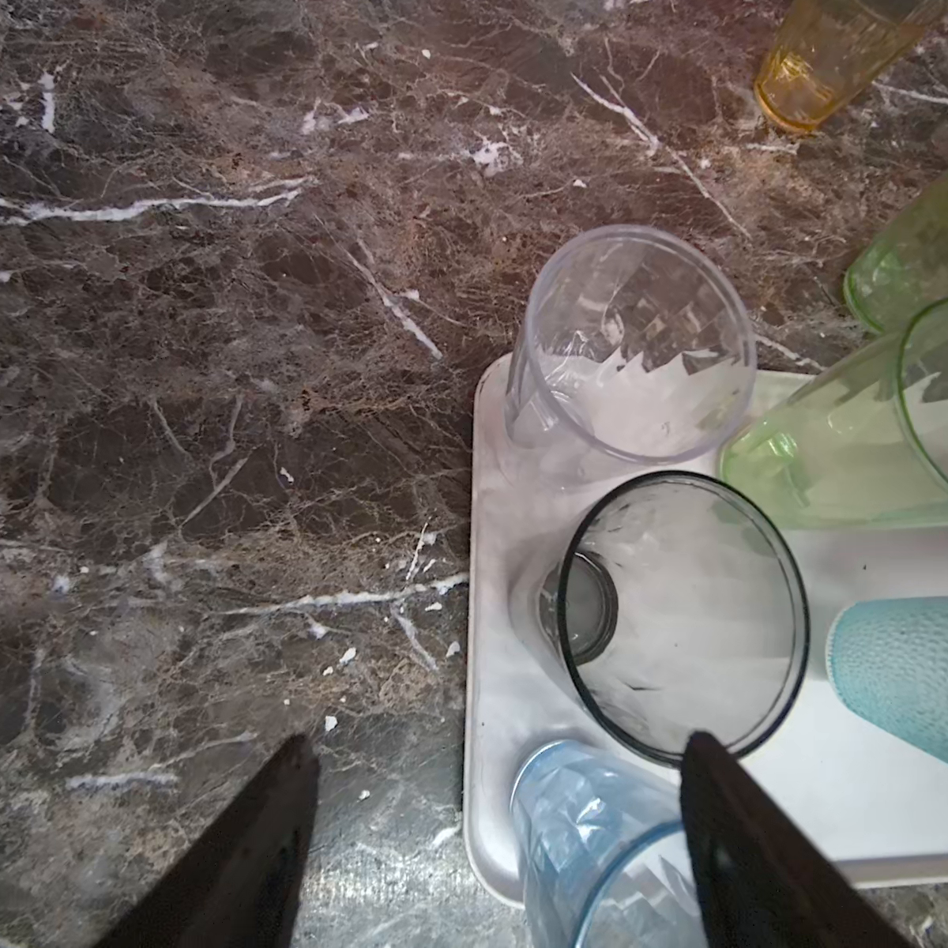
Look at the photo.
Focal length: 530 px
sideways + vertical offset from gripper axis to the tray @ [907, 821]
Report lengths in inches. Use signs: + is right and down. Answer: +9.3, +8.8
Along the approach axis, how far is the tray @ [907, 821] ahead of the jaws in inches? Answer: 4.8
